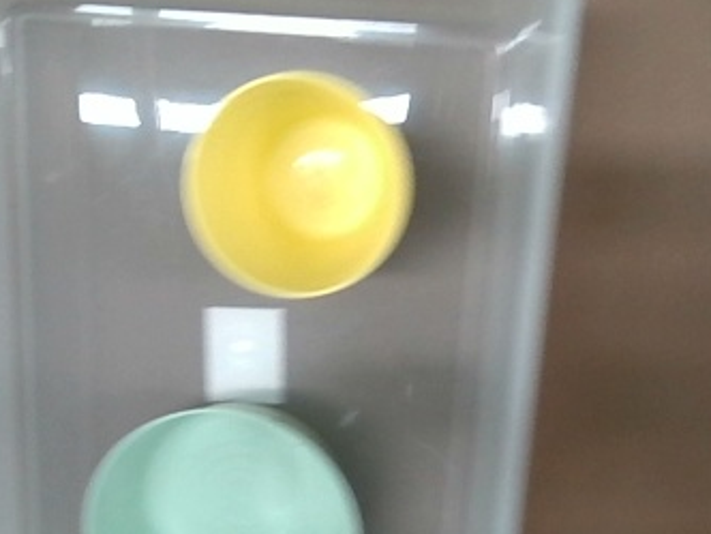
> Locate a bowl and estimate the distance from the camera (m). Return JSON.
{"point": [225, 532], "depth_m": 0.403}
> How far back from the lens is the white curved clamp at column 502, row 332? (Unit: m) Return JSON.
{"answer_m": null}
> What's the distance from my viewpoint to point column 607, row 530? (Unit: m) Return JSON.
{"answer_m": 0.386}
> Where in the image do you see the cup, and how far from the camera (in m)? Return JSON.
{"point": [300, 183], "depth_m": 0.374}
